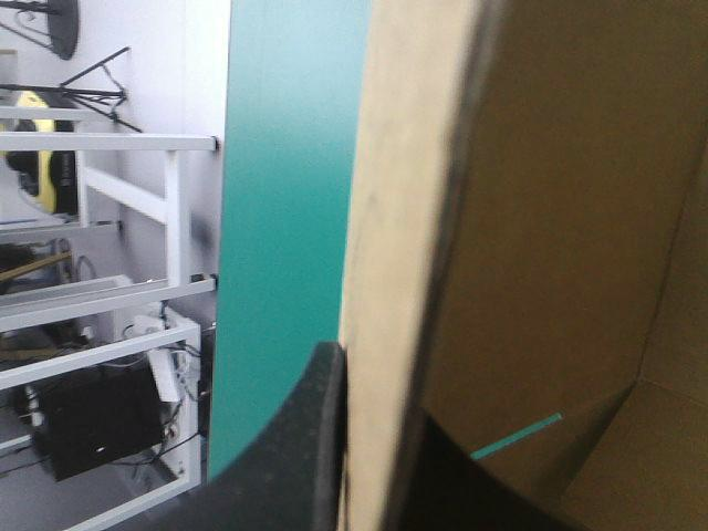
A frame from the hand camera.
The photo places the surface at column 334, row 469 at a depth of 0.08m.
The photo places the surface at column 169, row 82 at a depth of 2.21m.
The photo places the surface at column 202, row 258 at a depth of 2.18m.
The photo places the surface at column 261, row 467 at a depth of 0.07m.
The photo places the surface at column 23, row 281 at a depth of 3.25m.
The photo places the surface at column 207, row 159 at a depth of 2.06m.
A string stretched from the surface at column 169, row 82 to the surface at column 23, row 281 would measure 1.81m.
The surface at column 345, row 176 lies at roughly 0.41m from the camera.
